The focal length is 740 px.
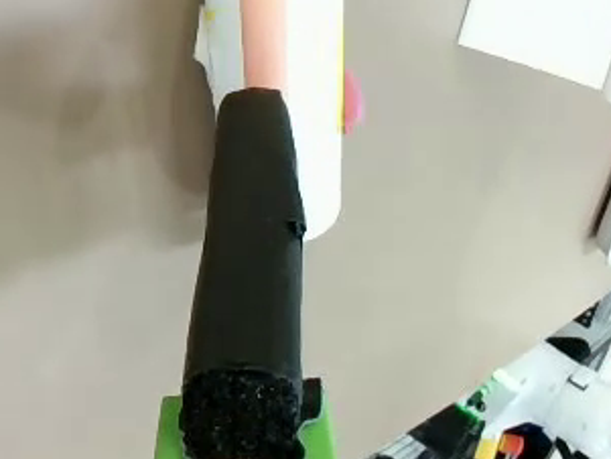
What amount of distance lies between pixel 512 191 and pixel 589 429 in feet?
2.091

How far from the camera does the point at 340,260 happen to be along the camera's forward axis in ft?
1.291

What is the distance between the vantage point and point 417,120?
0.386 m

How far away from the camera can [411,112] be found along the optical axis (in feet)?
1.238

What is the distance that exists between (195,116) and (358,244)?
0.157 metres

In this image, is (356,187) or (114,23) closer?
(114,23)

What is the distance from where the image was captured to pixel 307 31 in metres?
0.211

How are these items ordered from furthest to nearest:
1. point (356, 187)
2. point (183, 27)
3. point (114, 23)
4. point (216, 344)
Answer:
point (356, 187) > point (183, 27) > point (114, 23) > point (216, 344)

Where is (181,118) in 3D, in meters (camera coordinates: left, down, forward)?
(0.044, -0.040, 0.262)

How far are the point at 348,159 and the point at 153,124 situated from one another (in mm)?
125

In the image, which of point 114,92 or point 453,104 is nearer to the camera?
point 114,92

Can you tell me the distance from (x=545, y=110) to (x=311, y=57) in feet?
1.157

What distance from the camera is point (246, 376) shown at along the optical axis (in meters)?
0.115

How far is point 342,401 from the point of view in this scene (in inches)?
19.13

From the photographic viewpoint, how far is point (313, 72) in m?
0.218

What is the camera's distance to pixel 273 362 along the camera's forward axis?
11.7 cm

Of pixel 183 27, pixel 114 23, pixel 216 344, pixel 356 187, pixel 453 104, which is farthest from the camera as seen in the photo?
pixel 453 104

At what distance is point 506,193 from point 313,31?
0.352 metres

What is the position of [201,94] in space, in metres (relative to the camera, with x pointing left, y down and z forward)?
(0.037, -0.049, 0.263)

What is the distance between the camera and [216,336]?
0.120 m

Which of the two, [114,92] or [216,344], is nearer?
[216,344]

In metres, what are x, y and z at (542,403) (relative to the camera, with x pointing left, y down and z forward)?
(-0.364, 0.260, 1.062)

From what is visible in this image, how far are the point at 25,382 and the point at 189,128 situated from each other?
116 mm
